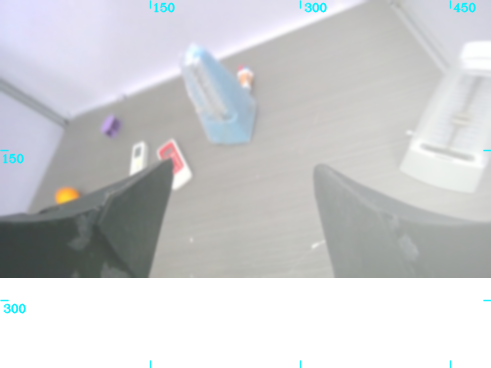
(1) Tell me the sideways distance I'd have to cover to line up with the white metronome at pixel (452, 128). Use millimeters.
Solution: right 246 millimetres
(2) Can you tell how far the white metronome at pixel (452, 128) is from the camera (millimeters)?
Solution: ~294 millimetres
